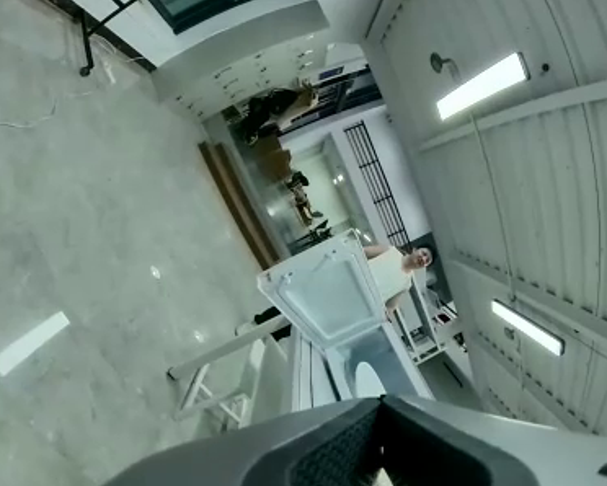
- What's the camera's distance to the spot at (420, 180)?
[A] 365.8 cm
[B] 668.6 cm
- [A]
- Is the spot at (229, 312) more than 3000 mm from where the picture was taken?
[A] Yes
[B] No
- [B]
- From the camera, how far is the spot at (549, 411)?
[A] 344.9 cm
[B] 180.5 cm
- [B]
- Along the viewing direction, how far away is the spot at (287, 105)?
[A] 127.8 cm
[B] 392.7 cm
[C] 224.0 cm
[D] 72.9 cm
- [B]
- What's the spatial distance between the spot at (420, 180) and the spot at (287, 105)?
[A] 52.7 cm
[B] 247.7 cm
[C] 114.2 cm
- [B]
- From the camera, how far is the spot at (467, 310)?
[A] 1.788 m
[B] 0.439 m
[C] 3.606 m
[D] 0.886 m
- [C]
